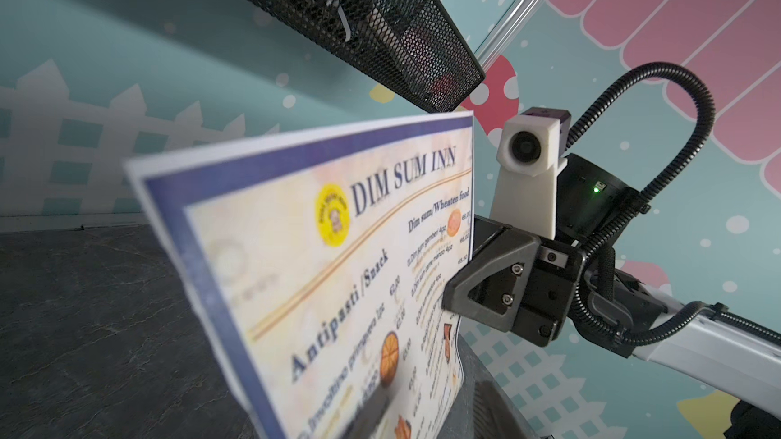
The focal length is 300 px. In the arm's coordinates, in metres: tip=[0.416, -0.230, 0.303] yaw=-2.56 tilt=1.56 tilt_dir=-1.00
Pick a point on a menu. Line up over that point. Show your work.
Menu: at (314, 227)
Spot straight below the gripper: (389, 421)
Offset right in the picture ≈ -0.054 m
Offset up in the picture ≈ -0.009 m, after correcting for the viewing angle (in raw pixels, the point is above the landing spot)
Picture right, in the arm's axes = (cos(yaw), sin(yaw)) = (cos(-2.56), sin(-2.56)) = (-0.836, -0.549)
Picture up, in the arm's axes = (-sin(yaw), cos(yaw)) = (0.549, -0.836)
Move = offset right * picture right + offset up * picture up = -0.054 * (-0.836, -0.549) + (-0.009) * (0.549, -0.836) = (0.040, 0.037) m
Goal = tip + move = (0.416, -0.230) + (0.040, 0.037) = (0.456, -0.193) m
Length of the move = sqrt(0.040^2 + 0.037^2) = 0.054 m
Lined up before moving (within 0.02 m)? 0.054 >= 0.02, so no
